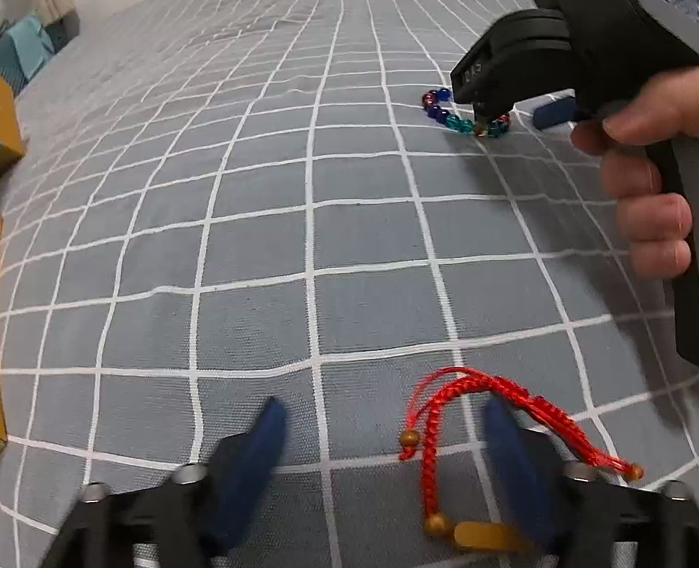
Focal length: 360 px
**Taking 2.4 in as the threshold, is the surface at [618, 212] beyond it from the camera?**
yep

**What's the camera depth reading for the surface at [303, 258] in inches? Just the number.**
5.8

**If I'm looking through this camera, how far away is the surface at [591, 239] in inches? Just the number.**
5.9

**Need depth of the surface at [331, 464] from the camera. I need it in inches. Just the number.**
3.9

**Depth check: is the surface at [133, 417] in front of the surface at [554, 261] from the camera's point of view?**
yep

**Guess how far the surface at [222, 529] is from the lens. I need it in inches. Just the number.**
2.3

**Estimate how far the surface at [618, 212] lies from the surface at [303, 258] in the physical scene. I need it in inches. Just the number.**
5.1

